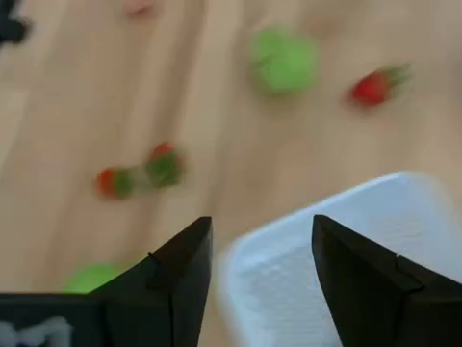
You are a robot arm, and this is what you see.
[request] How much approach distance remains between the fingertips and the green ball at pixel [96, 275]? Give it in m.
[reply] Moving straight along its axis, the tool tip reaches the level of the green ball at pixel [96, 275] after 0.089 m.
[request] In order to align with the strawberry at pixel [374, 88], should the arm translate left or right?
[reply] To bring the tool in line with the strawberry at pixel [374, 88], nudge it right.
[request] In this wrist-cam shot, is the green ball at pixel [96, 275] right of the fingers? Reply YES or NO.
[reply] NO.
[request] what's the forward distance to the strawberry at pixel [374, 88] from the fingertips along the approach axis
Give it in m.
[reply] Along where the gripper points, the separation between its tips and the strawberry at pixel [374, 88] is 0.212 m.
